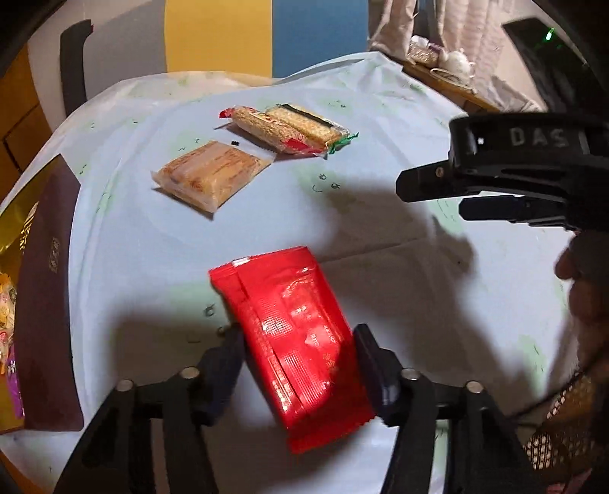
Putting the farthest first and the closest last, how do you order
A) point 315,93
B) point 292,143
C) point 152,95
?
point 152,95
point 315,93
point 292,143

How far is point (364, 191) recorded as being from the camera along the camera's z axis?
195 millimetres

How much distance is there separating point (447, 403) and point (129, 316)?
175mm

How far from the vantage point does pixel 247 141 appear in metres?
0.220

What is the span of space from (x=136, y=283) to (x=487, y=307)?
0.882 ft

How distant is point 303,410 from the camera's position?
9.5 cm

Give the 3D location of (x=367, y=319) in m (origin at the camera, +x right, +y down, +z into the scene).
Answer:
(0.042, 0.033, 0.137)

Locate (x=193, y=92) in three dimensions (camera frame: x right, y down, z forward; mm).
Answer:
(-333, -550, 535)

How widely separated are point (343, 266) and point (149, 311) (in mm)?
131

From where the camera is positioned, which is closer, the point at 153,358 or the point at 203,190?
the point at 153,358

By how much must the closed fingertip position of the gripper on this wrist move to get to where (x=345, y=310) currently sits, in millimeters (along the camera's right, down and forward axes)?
(28, -7, 8)

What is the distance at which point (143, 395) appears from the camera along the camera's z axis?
0.063 m

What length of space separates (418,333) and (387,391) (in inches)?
3.10

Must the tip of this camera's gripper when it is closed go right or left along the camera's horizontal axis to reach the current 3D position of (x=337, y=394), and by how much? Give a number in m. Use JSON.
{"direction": "right", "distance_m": 0.019}

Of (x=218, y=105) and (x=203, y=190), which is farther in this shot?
(x=218, y=105)

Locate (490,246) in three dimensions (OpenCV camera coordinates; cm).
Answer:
(19.8, -2.0, 18.2)

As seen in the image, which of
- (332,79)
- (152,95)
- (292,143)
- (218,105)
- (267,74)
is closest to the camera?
(292,143)

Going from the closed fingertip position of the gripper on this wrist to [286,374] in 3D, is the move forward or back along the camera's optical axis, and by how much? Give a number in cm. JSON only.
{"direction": "back", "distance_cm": 2.7}

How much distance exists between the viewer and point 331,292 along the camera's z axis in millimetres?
131

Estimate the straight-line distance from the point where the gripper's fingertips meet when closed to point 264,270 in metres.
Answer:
0.037

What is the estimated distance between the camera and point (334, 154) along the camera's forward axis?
22.1 centimetres

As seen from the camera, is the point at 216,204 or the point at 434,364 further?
the point at 216,204

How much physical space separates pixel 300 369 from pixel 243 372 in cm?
3.4

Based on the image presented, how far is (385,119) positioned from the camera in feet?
0.928

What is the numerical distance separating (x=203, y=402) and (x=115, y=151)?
32.4cm

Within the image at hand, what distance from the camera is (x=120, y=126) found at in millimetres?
250

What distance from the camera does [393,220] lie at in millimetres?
180
